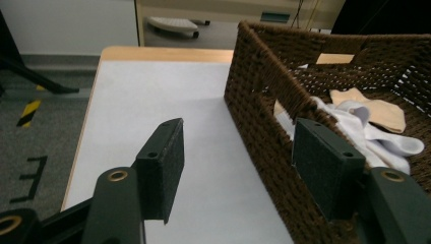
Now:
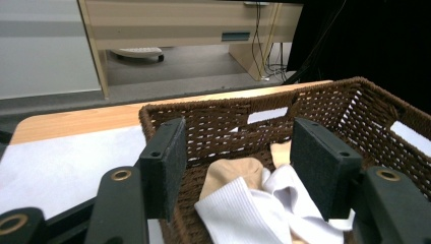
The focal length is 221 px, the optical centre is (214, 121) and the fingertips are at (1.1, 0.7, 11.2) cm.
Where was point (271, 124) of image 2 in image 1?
[337, 68]
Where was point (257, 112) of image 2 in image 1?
[327, 53]
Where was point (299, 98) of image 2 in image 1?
[367, 45]
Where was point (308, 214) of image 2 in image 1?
[375, 137]
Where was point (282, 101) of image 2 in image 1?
[352, 44]
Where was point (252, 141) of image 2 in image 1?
[317, 81]
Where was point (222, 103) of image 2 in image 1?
[303, 33]
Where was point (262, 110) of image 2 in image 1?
[332, 51]
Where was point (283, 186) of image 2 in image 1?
[357, 106]
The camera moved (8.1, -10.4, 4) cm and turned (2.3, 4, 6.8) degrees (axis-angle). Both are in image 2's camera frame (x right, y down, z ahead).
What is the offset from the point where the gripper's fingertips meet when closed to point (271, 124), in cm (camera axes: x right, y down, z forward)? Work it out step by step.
In image 1: (337, 68)
Lens distortion: small
Corrected for the turn = (337, 68) rotated by (-2.3, -4, -6.8) degrees = (310, 66)
Disparity in y = 66 − 124 = -58 px
Pixels from centre = 66 − 121 = -55 px
Depth = (focal length × move down − pixels from centre × move ahead) / disparity = (221 × (-10.4) − (-55) × 4) / (-58) = (-2298.4 − (-220)) / (-58) = -2078.4 / (-58) = 35.8 cm
Right of the camera = (x − centre x) × depth / focal length = (271 − 214) × 35.8 / 221 = 9.2 cm
Down from the camera = (y − centre y) × depth / focal length = (124 − 121) × 35.8 / 221 = 0.5 cm
Offset = (right, down, depth) − fingertips = (9.2, 0.5, 35.8) − (1.1, 0.7, 11.2) = (8.1, -0.2, 24.6) cm
Would the fingertips close on that exact spot? no
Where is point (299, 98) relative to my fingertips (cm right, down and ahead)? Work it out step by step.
In image 1: (367, 45)
Lens distortion: small
Corrected for the turn = (367, 45) rotated by (-2.3, -4, -6.8) degrees = (335, 42)
Disparity in y = 42 − 98 = -56 px
Pixels from centre = 42 − 121 = -79 px
Depth = (focal length × move down − pixels from centre × move ahead) / disparity = (221 × (-10.4) − (-79) × 4) / (-56) = (-2298.4 − (-316)) / (-56) = -1982.4 / (-56) = 35.4 cm
Right of the camera = (x − centre x) × depth / focal length = (299 − 214) × 35.4 / 221 = 13.6 cm
Down from the camera = (y − centre y) × depth / focal length = (98 − 121) × 35.4 / 221 = -3.7 cm
Offset = (right, down, depth) − fingertips = (13.6, -3.7, 35.4) − (1.1, 0.7, 11.2) = (12.5, -4.4, 24.2) cm
Would the fingertips close on that exact spot? no
